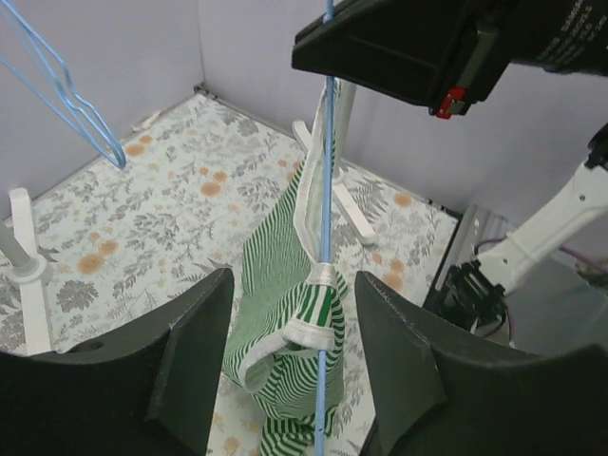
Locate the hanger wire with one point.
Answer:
(327, 190)

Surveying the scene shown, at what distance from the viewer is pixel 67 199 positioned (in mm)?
709

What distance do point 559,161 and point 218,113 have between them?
0.735 meters

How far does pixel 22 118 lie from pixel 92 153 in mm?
167

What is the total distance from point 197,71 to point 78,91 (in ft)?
1.113

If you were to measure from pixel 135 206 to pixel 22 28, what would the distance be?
0.325m

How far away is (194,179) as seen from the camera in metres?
0.778

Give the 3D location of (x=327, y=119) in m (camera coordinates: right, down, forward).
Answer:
(0.019, -0.068, 0.225)

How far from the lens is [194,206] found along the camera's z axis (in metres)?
0.735

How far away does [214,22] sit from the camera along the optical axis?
0.857m

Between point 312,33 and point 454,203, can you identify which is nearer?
point 312,33

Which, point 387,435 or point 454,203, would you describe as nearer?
point 387,435

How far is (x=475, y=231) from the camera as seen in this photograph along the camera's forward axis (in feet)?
2.577

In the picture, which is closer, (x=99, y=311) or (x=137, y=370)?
(x=137, y=370)

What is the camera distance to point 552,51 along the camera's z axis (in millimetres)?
167

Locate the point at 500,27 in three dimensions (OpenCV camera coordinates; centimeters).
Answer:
(8.9, -9.0, 16.1)

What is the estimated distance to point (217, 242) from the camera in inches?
27.17

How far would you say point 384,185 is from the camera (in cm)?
83.4
